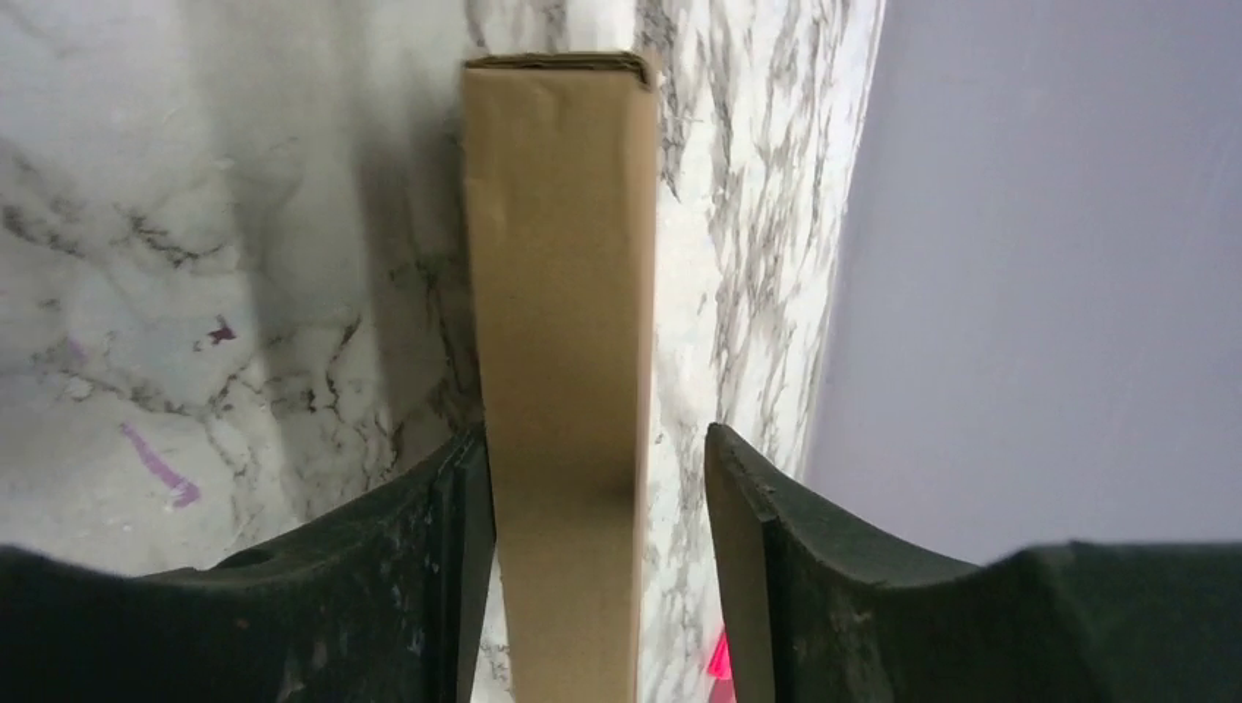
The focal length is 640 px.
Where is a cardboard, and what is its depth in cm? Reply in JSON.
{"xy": [558, 116], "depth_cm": 10.2}
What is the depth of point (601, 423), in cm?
12.9
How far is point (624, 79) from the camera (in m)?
0.100
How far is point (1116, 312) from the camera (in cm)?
47.9
